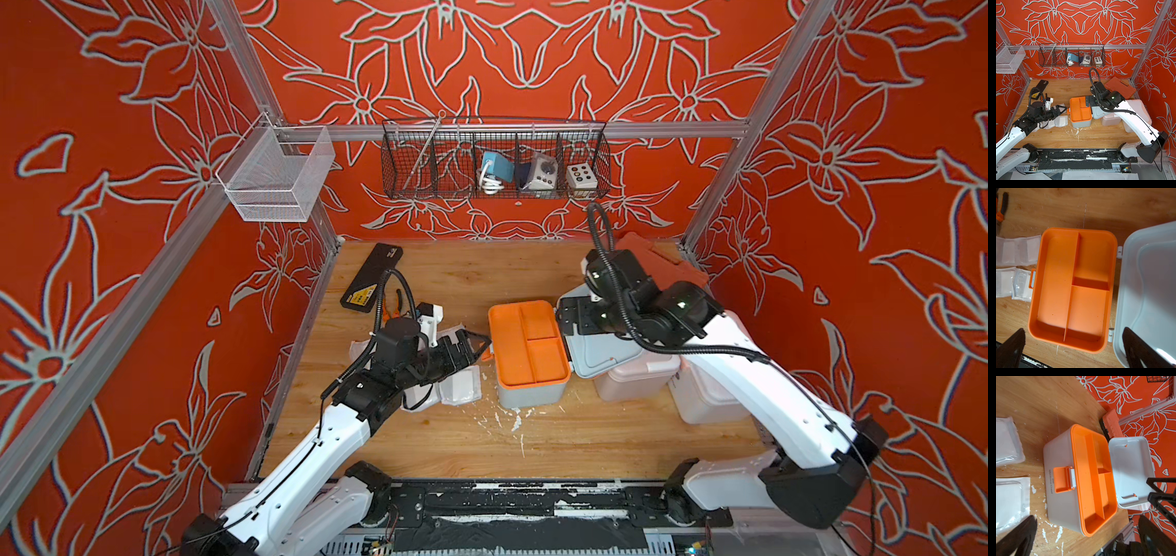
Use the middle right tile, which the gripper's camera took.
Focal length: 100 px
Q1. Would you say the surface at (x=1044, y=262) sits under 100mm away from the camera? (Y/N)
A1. N

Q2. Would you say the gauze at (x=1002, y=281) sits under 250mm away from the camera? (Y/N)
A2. N

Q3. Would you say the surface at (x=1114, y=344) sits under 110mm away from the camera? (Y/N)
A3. N

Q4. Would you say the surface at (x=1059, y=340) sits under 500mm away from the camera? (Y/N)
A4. Y

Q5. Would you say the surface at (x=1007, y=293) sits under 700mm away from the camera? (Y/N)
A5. Y

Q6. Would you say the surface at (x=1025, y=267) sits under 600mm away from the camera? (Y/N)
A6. Y

